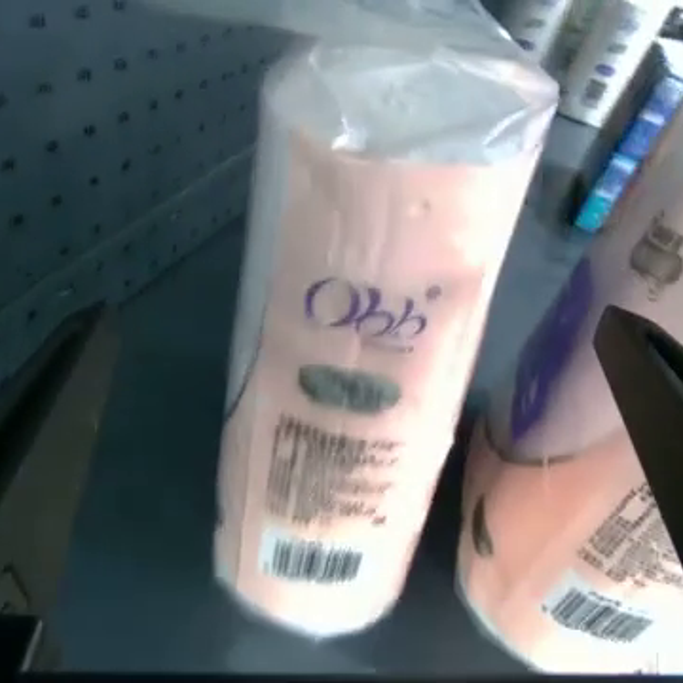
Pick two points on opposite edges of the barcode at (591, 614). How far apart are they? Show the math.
Real size ~ 2.8 cm
Edges: (557, 603), (641, 631)
Apparent size = sqrt((641 - 557)**2 + (631 - 603)**2) = 89 px
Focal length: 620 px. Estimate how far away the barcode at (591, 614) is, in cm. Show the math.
Depth = focal length * real size / apparent size = 620 * 2.8 / 89 = 19.5 cm
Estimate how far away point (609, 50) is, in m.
0.792
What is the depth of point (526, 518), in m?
0.212
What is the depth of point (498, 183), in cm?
12.2
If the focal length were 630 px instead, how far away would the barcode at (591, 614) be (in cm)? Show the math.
Depth = focal length * real size / apparent size = 630 * 2.8 / 89 = 19.8 cm
